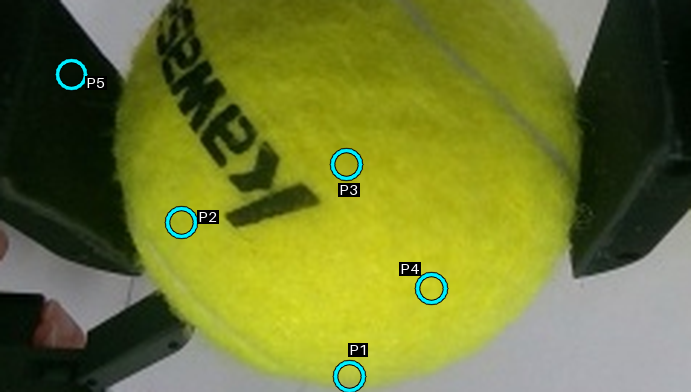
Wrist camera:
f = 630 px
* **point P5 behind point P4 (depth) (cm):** 2.7
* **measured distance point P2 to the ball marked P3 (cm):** 1.9
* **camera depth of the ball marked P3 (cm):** 5.9
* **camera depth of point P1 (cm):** 7.4
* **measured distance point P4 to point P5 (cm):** 6.0
